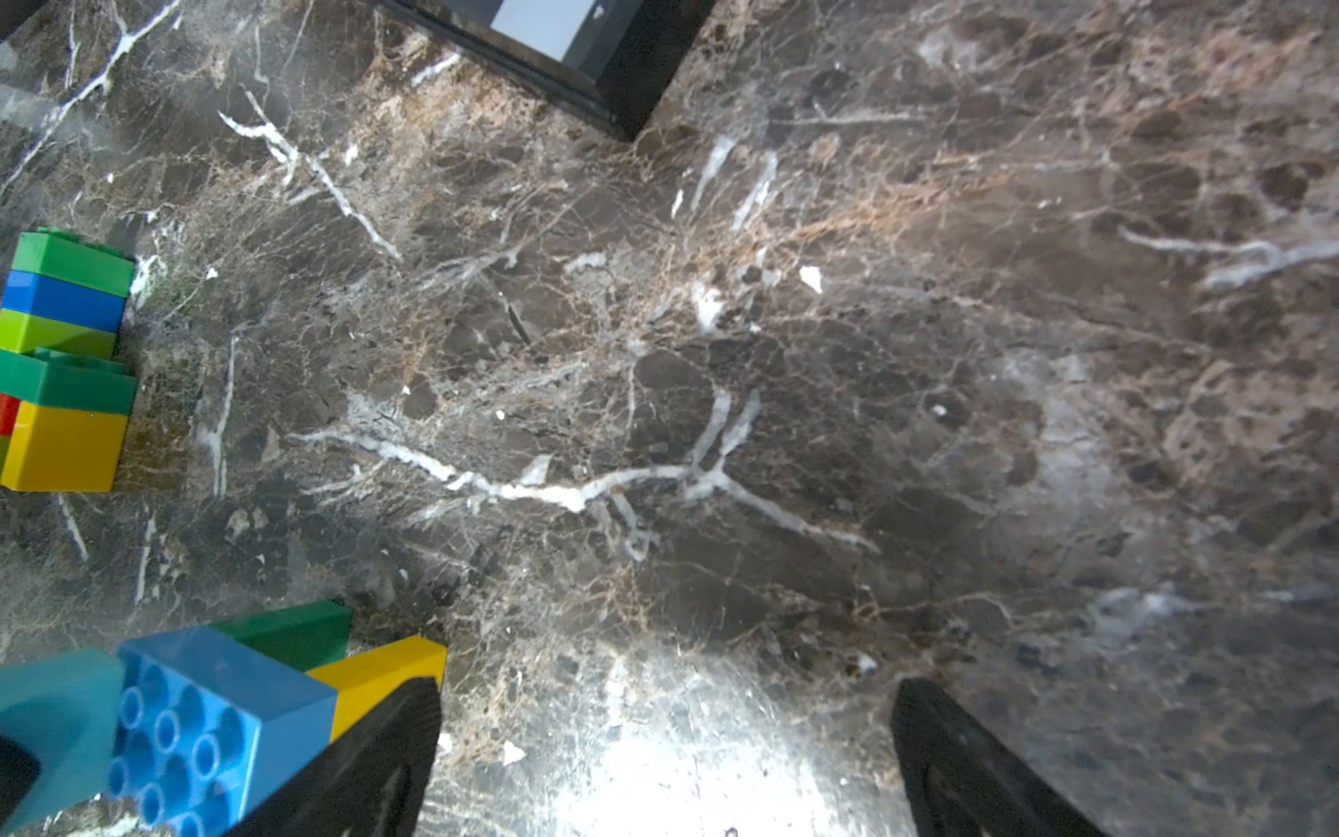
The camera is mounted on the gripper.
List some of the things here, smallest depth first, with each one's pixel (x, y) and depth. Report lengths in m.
blue toy block: [211, 725], 0.114 m
black plastic box: [608, 63], 0.134 m
yellow toy block: [361, 682], 0.136 m
green toy block: [305, 637], 0.166 m

